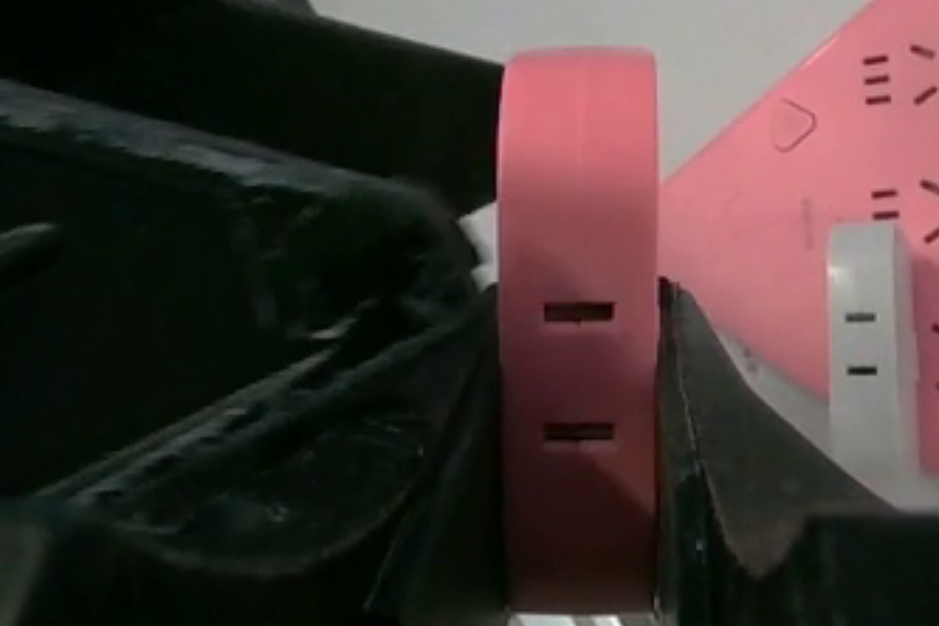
(1) Once the photo is flipped top to bottom, which side of the frame holds the white plug, left or right?
(A) right
(B) left
Solution: A
(2) Sweeping your eyes across from the left edge, would the white plug be seen before or after the midpoint?
(A) before
(B) after
Solution: B
